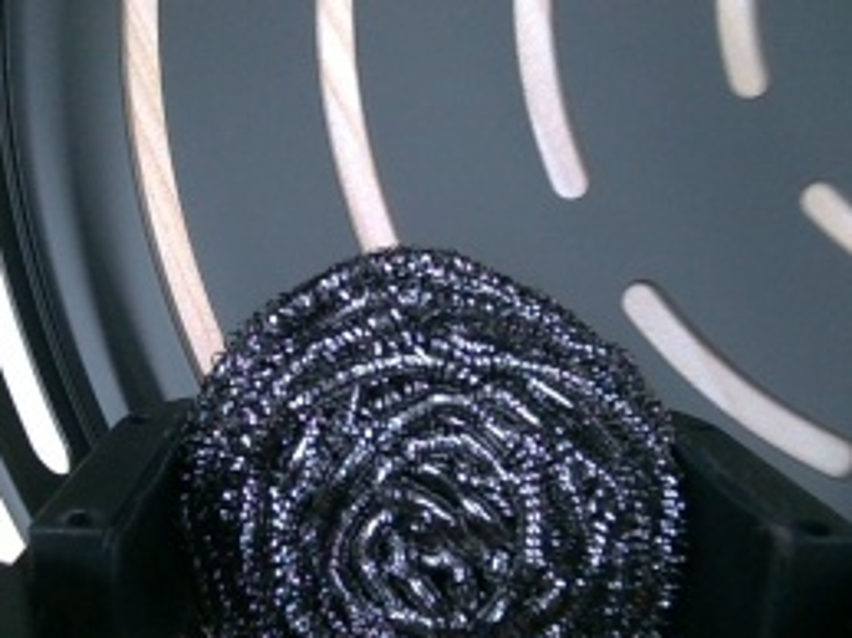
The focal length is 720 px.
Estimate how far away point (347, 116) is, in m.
0.144
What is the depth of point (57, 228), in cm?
14.6
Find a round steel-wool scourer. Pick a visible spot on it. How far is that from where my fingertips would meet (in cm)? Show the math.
Where the fingertips would meet: pixel (393, 449), depth: about 11.2 cm
Round steel-wool scourer: pixel (432, 504), depth: about 7.3 cm
Forward = object depth - fingertip depth = 7.3 - 11.2 = -3.9 cm
Right of the fingertips: about 0.1 cm
Down from the fingertips: about 0.3 cm
Distance = sqrt(forward^2 + right^2 + down^2) = sqrt((-3.9)^2 + 0.1^2 + 0.3^2) = 3.9 cm
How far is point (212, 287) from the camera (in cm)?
14.5
